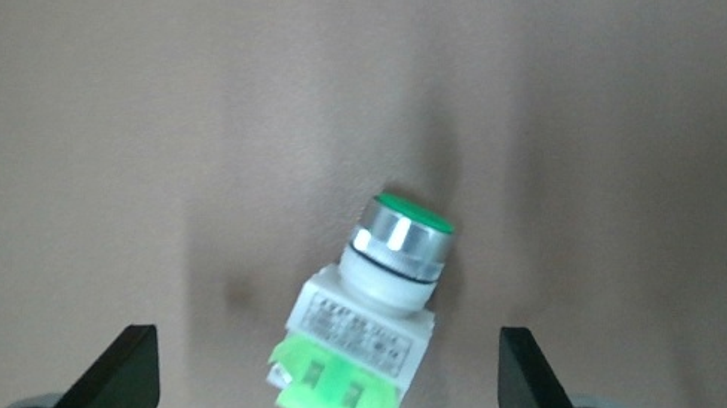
L/R offset to the light-green block at (338, 387): 0.1 inches right
